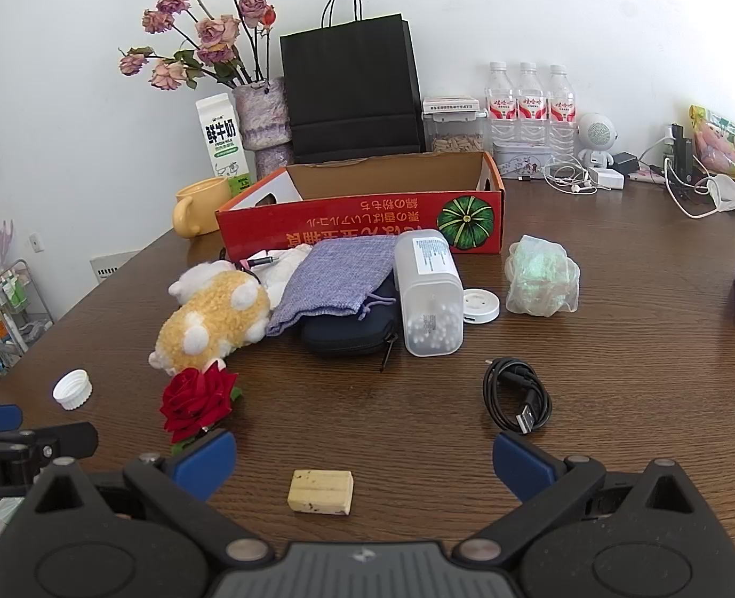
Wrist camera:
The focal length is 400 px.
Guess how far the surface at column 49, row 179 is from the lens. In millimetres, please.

Estimated at 1070 millimetres.

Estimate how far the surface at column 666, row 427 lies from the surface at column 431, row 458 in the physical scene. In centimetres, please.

About 15.4 centimetres.

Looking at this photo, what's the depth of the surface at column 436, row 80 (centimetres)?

Maybe 72.8 centimetres.

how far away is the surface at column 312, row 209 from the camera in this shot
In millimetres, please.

About 418 millimetres.

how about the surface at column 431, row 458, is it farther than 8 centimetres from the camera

yes

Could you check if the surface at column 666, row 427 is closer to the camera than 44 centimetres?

yes

